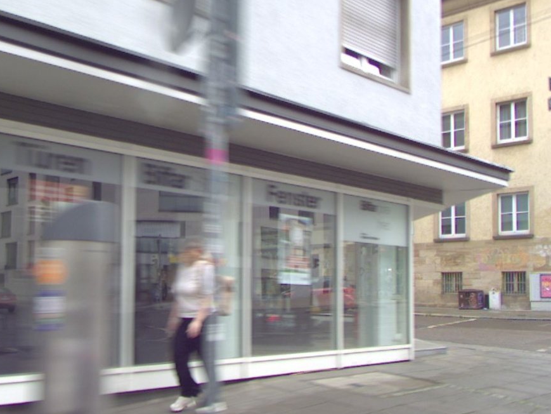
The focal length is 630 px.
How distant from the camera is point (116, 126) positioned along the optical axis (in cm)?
619

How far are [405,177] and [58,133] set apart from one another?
6162mm

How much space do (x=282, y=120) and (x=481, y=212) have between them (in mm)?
24190

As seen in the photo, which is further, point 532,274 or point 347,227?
point 532,274

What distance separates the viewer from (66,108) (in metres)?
5.80

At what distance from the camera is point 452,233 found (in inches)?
1195

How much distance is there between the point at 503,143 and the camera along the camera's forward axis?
96.5 ft

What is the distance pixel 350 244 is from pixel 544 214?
2144 cm

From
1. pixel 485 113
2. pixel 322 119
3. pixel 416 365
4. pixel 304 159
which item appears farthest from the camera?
pixel 485 113

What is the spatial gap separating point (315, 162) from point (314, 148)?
0.45 m

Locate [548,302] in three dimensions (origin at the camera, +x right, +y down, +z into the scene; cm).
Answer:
(1041, 371, 2744)

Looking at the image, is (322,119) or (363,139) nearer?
(322,119)

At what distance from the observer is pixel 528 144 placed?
28.9 m

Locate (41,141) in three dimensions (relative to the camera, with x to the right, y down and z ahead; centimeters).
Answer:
(-210, -59, 547)

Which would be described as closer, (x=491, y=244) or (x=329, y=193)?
(x=329, y=193)

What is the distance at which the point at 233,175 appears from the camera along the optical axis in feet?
25.0

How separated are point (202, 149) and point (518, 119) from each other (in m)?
24.8

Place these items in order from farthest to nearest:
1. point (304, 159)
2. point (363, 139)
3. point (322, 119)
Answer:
1. point (304, 159)
2. point (363, 139)
3. point (322, 119)

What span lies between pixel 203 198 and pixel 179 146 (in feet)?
3.36

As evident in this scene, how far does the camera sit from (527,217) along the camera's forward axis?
94.7 feet

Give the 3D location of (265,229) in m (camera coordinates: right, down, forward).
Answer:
(-0.18, 0.36, 10.55)

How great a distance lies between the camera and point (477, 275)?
1156 inches

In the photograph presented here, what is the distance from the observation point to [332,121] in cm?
752
